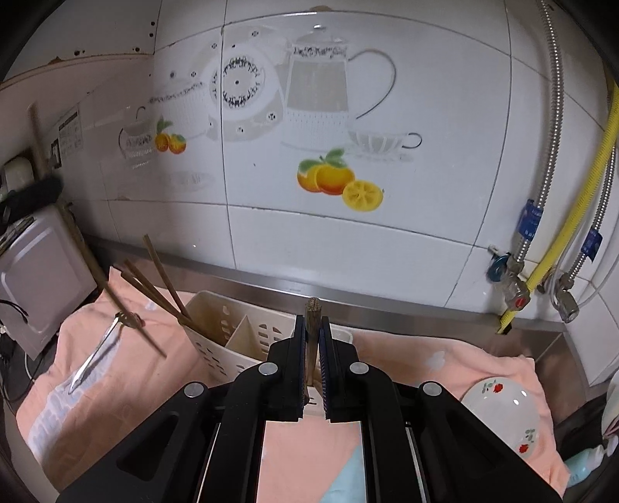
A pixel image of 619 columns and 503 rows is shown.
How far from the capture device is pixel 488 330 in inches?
11.28

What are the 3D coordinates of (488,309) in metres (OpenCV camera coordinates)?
(0.284, 0.073, 0.294)

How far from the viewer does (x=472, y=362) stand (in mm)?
298

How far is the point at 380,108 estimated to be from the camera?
19.5 cm

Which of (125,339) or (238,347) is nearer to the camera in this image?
(238,347)

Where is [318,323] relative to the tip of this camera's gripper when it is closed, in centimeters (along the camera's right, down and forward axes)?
(0.4, -0.7, -1.4)

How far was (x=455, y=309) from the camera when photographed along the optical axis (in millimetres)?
307

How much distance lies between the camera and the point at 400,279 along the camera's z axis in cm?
30.6

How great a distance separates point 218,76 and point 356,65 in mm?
158

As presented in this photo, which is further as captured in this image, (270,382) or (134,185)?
(134,185)

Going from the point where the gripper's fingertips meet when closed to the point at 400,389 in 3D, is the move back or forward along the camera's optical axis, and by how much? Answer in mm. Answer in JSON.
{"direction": "back", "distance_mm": 59}

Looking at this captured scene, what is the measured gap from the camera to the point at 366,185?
0.248m

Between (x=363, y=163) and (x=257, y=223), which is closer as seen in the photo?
(x=363, y=163)

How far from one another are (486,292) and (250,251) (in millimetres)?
360

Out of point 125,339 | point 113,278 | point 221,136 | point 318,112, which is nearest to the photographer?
point 318,112

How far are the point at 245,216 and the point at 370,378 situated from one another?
0.914 ft

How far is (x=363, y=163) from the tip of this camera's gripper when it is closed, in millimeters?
187

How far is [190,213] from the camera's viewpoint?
1.074 feet

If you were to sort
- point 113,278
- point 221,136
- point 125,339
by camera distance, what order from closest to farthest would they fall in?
point 221,136 → point 125,339 → point 113,278

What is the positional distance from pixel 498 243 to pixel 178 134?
17.74 inches

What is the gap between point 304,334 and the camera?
4.15 inches

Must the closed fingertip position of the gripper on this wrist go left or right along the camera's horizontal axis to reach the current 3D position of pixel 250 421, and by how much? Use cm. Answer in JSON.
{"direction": "left", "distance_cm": 1.8}

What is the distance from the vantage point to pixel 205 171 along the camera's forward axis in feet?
0.925

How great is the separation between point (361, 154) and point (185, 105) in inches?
9.23

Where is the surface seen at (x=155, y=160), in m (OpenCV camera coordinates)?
(-0.236, -0.158, 0.286)

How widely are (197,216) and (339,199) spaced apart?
212mm

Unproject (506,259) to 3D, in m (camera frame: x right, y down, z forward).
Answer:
(0.257, -0.006, 0.231)
